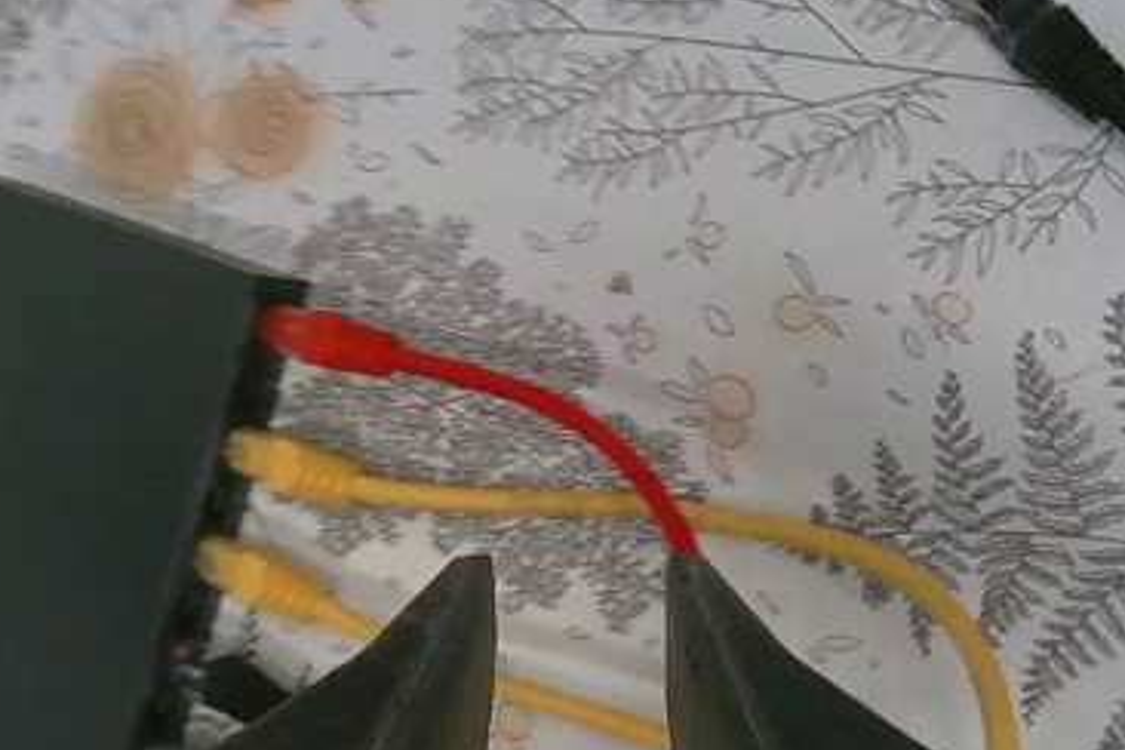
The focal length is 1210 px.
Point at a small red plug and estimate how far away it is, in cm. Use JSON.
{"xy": [336, 342], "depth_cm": 28.7}
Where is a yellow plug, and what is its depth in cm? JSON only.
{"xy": [302, 471], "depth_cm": 29.4}
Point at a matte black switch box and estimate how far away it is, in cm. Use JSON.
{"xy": [84, 358], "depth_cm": 30.4}
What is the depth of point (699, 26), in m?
0.275
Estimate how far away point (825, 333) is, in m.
0.268
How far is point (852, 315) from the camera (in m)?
0.266
